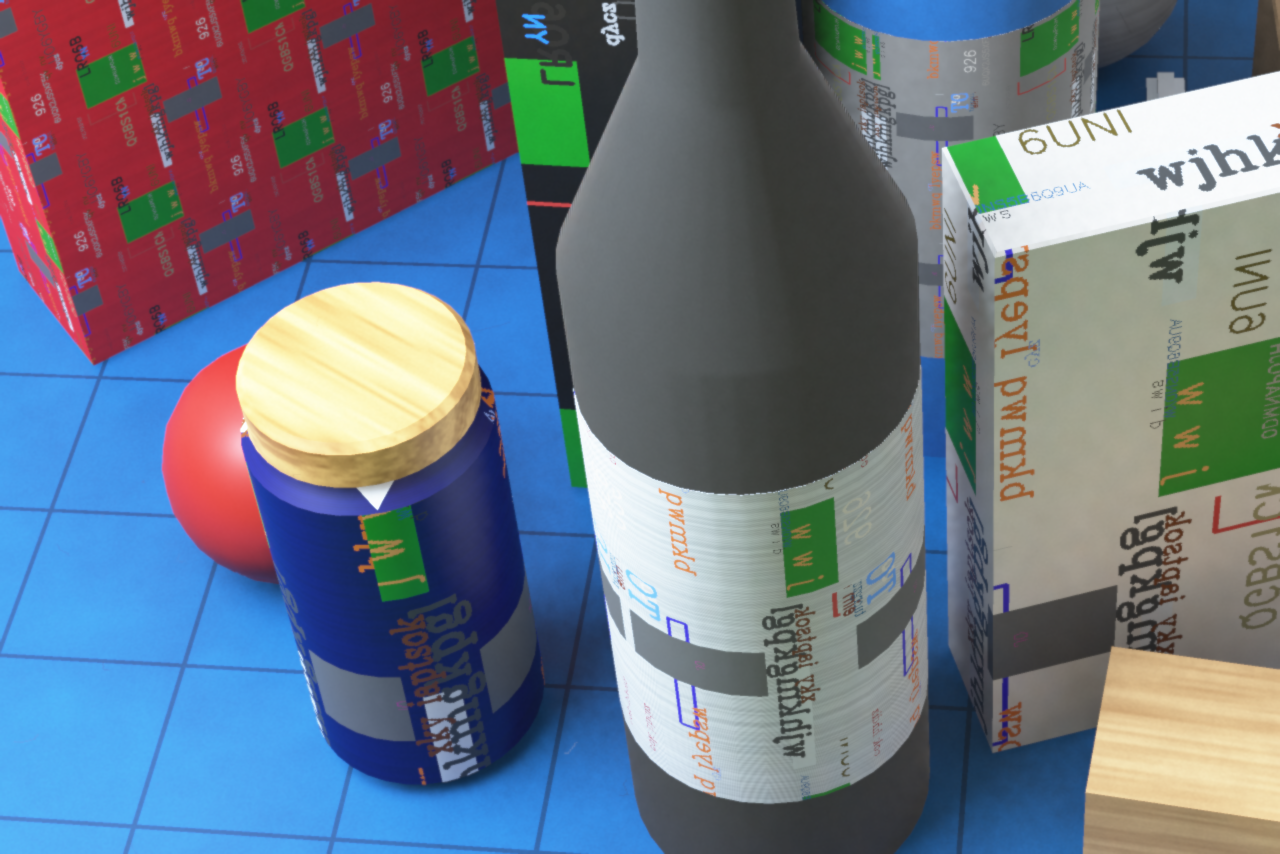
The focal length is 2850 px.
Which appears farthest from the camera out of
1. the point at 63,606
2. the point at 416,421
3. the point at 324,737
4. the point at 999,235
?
the point at 63,606

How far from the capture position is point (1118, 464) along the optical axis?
660 mm

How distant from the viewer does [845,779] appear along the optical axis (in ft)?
2.218

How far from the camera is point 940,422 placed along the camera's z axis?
0.791 meters

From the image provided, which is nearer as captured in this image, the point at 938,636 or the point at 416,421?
the point at 416,421

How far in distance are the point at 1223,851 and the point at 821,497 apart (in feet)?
0.470

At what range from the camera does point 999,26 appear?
69.1 centimetres

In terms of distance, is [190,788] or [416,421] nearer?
[416,421]

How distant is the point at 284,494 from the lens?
2.170ft

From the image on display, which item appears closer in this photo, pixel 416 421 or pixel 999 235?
pixel 999 235

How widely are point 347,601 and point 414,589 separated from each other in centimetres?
1.7

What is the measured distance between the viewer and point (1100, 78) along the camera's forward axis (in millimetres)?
907

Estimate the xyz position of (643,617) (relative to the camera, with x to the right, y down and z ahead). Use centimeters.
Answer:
(0.1, 4.3, 64.4)

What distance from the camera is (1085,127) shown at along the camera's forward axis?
0.627 m

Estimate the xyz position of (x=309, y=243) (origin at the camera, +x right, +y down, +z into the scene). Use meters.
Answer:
(-0.102, -0.056, 0.877)

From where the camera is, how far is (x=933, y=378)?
77.9cm

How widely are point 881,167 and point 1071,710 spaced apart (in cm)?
19.6

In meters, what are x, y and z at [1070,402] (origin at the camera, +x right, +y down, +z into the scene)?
(0.097, -0.006, 0.641)

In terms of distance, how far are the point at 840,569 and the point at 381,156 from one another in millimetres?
302

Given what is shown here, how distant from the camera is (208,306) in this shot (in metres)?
0.868

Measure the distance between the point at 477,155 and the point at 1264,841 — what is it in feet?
1.173

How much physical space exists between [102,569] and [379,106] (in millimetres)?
166

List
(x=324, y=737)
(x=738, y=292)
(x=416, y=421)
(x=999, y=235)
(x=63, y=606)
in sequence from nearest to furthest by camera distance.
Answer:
(x=738, y=292), (x=999, y=235), (x=416, y=421), (x=324, y=737), (x=63, y=606)
